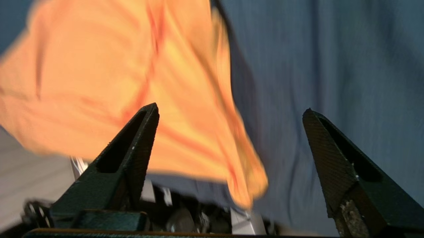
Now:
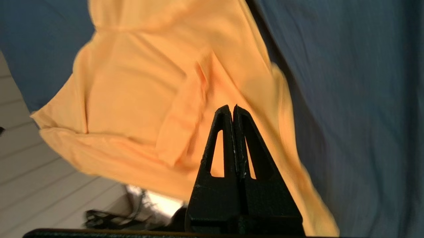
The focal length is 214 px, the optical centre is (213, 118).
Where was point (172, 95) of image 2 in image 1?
[125, 48]
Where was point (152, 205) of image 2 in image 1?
hidden
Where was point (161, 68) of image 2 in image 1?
[117, 20]
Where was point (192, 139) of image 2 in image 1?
[142, 92]
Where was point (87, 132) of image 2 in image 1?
[38, 96]
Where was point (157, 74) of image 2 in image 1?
[114, 27]
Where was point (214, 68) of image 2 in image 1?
[165, 17]
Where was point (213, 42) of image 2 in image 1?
out of view
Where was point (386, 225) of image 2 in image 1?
[304, 163]
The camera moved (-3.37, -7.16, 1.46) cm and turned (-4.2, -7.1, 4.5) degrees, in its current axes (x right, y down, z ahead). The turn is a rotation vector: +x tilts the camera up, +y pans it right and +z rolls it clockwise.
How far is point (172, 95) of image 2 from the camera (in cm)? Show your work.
Match in image 1: (125, 48)
Lens distortion: small
Without the rotation = (125, 48) rotated by (4.2, 7.1, -4.5) degrees = (147, 40)
Parallax in y = 40 − 95 = -55 px
Pixels from centre = 40 − 118 = -78 px
Depth = (focal length × move down − pixels from centre × move ahead) ÷ parallax = (214 × (-7.16) − (-78) × 1.46) ÷ (-55) = (-1532.24 − (-113.88)) ÷ (-55) = -1418.36 ÷ (-55) = 25.8 cm
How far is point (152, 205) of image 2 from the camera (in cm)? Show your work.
Match in image 1: hidden, so can't triangulate
Depth ≈ 161.5 cm
